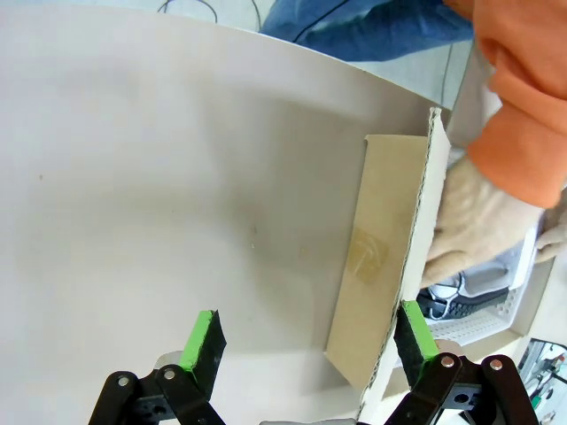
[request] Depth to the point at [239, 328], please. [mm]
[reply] The point at [239, 328] lies at roughly 304 millimetres from the camera.
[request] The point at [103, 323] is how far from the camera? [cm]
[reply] The estimated depth of the point at [103, 323] from the camera is 25.0 centimetres.
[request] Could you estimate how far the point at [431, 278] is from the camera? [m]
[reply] The depth of the point at [431, 278] is 0.239 metres.
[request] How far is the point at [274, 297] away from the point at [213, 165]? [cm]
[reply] The straight-line distance between the point at [274, 297] and the point at [213, 165] is 14.1 centimetres.
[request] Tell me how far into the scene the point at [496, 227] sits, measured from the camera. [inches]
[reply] In this image, the depth of the point at [496, 227] is roughly 8.0 inches.
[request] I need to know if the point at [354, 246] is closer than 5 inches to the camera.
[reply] no
